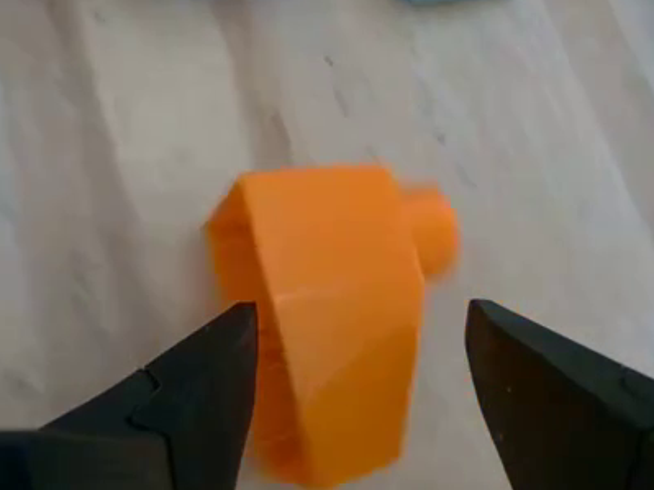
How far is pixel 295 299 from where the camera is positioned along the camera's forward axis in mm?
101

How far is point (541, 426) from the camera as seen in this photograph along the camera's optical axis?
7.9 centimetres

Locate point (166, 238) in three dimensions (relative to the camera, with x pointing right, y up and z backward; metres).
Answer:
(-0.040, 0.002, -0.130)

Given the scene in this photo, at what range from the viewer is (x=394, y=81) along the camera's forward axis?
18.1 cm

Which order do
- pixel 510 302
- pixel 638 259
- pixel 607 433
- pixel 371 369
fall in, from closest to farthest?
pixel 607 433
pixel 371 369
pixel 510 302
pixel 638 259

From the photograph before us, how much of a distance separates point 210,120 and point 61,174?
0.042 meters

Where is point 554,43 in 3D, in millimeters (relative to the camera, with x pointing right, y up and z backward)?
(99, 88, -232)

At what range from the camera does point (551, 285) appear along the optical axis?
18.9 centimetres

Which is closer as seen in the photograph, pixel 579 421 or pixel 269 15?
pixel 579 421

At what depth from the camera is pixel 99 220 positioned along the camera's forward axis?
0.123 meters

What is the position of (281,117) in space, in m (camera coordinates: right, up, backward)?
(-0.014, 0.038, -0.155)

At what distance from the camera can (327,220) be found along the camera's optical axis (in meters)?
0.109

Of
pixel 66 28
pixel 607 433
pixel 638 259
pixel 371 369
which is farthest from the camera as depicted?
pixel 638 259

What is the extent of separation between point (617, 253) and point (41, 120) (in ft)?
0.672

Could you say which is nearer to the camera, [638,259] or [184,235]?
[184,235]

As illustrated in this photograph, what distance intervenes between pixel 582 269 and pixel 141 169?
159mm

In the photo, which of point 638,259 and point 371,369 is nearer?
point 371,369

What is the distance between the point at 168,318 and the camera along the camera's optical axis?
125 millimetres

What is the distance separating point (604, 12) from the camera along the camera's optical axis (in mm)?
259

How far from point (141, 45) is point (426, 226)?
9.0 centimetres

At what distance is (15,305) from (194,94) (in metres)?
0.070

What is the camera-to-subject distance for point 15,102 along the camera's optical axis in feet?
0.399

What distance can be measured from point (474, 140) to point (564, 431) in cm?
13.5
